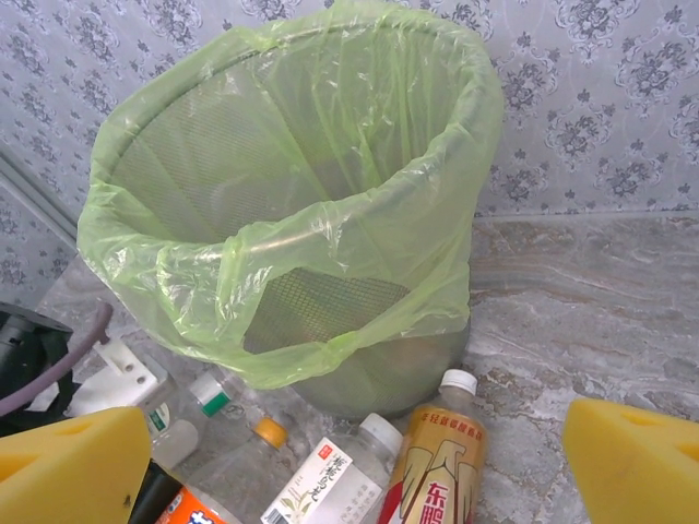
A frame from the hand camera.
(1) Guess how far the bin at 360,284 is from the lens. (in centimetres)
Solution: Roughly 21.4 centimetres from the viewpoint.
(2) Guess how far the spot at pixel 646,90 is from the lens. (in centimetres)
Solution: Roughly 40.5 centimetres from the viewpoint.
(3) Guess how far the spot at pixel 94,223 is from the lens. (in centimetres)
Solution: Roughly 23.4 centimetres from the viewpoint.
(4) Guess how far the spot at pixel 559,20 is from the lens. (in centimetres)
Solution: Roughly 37.5 centimetres from the viewpoint.
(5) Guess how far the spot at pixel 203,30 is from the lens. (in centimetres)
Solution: Roughly 45.2 centimetres from the viewpoint.
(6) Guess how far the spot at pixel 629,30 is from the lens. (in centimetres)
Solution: Roughly 37.0 centimetres from the viewpoint.
